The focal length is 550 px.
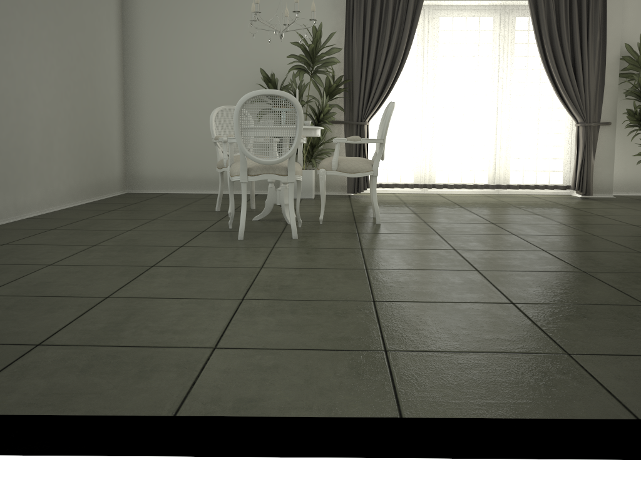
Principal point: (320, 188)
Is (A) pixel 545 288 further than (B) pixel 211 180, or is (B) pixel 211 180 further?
(B) pixel 211 180

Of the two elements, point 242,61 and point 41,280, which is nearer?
point 41,280

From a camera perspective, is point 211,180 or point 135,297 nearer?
point 135,297

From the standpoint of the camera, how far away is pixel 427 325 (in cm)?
215

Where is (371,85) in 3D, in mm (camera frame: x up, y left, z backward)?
(1292, -646, -6994)

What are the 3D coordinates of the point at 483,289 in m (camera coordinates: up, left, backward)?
(-0.49, -0.79, -2.68)

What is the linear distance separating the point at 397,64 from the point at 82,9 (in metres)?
3.67

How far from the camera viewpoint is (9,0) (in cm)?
472

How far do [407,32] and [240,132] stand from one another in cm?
373

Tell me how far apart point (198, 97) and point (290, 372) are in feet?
19.7

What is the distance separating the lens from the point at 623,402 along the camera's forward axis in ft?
5.00

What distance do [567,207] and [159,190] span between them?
5027 millimetres

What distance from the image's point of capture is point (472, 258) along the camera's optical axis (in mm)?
3378

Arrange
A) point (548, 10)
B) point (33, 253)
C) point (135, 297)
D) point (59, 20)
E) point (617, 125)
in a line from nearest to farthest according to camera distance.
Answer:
point (135, 297) → point (33, 253) → point (59, 20) → point (548, 10) → point (617, 125)

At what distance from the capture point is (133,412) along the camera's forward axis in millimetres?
1446

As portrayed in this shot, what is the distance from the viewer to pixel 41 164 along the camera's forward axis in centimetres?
525

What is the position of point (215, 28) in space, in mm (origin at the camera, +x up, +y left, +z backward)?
(2068, 1366, -7157)

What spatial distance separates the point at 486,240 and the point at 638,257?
97 centimetres

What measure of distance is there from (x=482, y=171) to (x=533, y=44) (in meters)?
1.72

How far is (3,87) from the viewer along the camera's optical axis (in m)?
4.63

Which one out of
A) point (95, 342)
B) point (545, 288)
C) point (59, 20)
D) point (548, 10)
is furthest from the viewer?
point (548, 10)

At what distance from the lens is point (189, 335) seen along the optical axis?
2020mm

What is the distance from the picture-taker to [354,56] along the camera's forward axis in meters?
6.89
